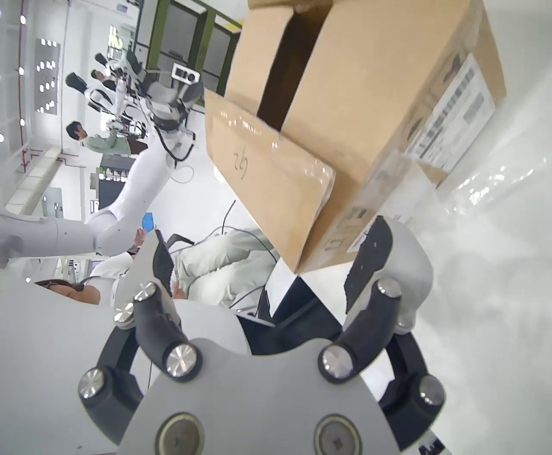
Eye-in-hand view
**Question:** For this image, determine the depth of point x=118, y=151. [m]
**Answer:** 2.800m

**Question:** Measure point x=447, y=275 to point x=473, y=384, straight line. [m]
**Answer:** 0.127m

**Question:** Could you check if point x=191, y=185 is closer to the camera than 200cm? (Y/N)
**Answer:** N

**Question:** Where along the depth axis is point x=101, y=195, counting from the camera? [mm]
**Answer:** 4929mm

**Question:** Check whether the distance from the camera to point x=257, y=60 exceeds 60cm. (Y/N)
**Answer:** N

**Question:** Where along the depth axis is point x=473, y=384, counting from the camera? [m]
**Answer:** 0.198m

